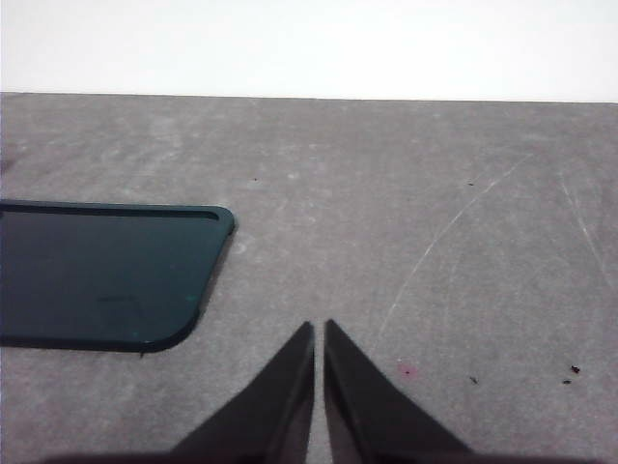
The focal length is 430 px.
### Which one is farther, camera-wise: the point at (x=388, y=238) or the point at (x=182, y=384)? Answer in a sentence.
The point at (x=388, y=238) is further away.

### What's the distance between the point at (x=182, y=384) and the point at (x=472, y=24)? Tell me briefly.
~0.614 metres

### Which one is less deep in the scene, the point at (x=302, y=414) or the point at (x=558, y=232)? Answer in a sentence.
It looks like the point at (x=302, y=414) is nearer.

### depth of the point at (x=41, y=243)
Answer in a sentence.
It's 0.356 metres away.

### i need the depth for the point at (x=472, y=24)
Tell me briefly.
About 0.625 metres.

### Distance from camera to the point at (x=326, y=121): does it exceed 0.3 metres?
Yes.

